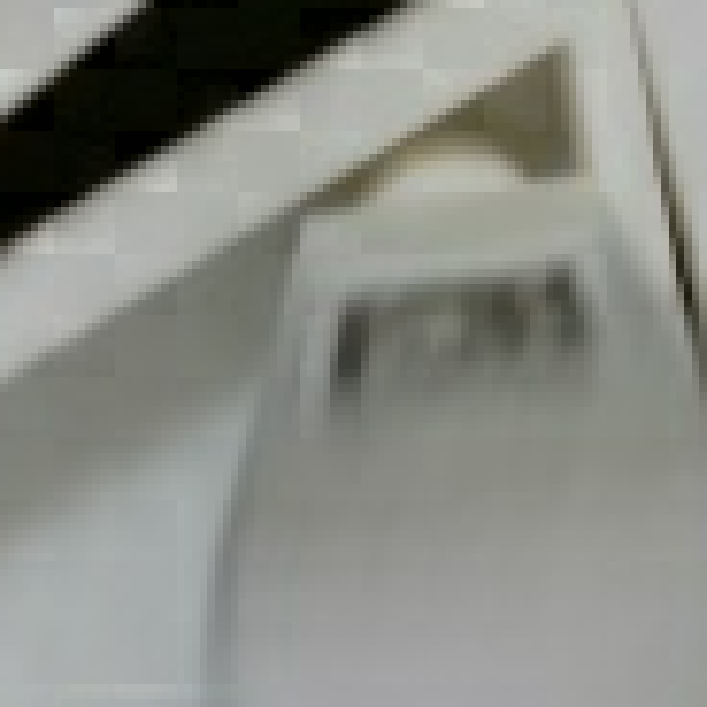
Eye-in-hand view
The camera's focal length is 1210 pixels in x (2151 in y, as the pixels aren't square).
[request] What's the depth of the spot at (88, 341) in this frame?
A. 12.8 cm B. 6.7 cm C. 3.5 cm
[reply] A
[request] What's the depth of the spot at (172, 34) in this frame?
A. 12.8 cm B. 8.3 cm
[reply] A
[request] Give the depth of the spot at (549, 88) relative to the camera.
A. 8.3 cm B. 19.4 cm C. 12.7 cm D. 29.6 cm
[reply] C
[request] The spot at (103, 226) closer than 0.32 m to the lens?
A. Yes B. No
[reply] A
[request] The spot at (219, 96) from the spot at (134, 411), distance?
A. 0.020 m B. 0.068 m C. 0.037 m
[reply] A
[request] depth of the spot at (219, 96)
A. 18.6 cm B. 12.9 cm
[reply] B
